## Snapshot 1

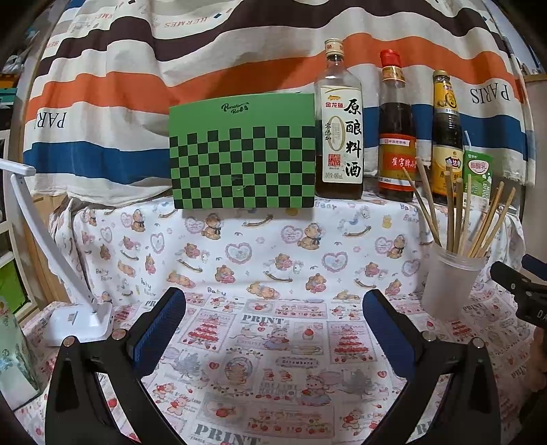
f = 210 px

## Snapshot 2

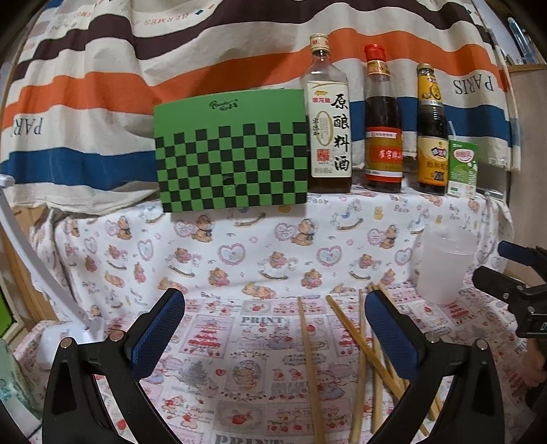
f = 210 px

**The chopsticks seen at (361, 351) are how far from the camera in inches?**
7 in

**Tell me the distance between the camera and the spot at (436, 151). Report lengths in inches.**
10 in

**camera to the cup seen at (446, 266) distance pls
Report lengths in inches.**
8 in

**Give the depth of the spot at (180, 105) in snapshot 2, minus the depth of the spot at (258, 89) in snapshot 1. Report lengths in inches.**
-4 in

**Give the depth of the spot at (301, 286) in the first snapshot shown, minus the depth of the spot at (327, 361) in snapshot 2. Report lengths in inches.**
4 in

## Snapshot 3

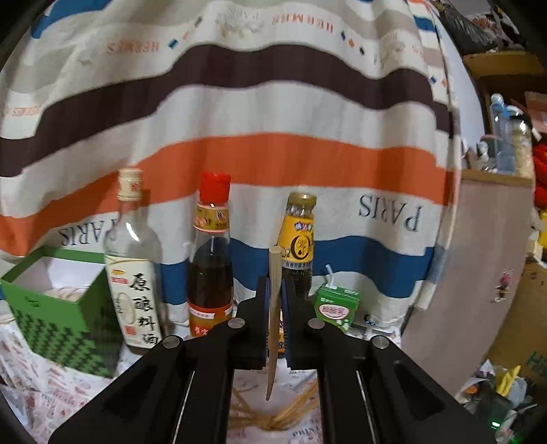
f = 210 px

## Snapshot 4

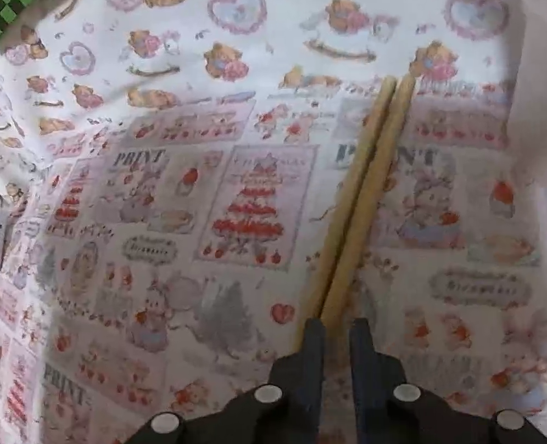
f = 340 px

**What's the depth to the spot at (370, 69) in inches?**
7 in

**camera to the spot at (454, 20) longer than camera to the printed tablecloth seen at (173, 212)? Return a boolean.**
false

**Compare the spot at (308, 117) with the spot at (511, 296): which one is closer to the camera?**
the spot at (511, 296)

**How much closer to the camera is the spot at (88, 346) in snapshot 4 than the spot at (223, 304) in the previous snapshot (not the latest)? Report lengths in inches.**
3 in

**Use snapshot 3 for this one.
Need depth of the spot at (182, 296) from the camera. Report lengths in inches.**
10 in

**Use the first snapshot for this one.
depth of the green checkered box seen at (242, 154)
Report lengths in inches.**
9 in

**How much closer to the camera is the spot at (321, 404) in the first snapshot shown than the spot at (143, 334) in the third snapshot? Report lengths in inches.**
3 in

